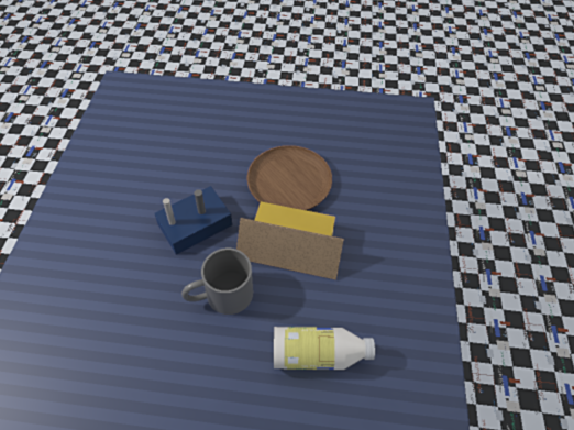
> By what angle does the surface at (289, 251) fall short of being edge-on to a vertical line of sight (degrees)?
35 degrees
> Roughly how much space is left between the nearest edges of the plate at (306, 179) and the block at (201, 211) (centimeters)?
6.1 cm
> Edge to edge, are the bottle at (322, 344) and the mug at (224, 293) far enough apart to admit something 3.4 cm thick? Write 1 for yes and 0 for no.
1
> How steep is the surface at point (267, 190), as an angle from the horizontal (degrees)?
0 degrees
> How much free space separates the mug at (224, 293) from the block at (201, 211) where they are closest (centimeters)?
7.4 cm
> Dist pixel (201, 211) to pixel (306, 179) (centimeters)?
22.0 cm
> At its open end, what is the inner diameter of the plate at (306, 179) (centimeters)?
15.9 cm
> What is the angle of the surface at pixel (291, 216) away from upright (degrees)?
90 degrees
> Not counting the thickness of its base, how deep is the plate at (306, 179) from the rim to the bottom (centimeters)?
1.4 cm
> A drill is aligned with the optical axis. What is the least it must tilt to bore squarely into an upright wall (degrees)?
55 degrees
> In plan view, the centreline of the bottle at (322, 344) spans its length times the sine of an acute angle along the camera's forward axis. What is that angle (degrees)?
0 degrees
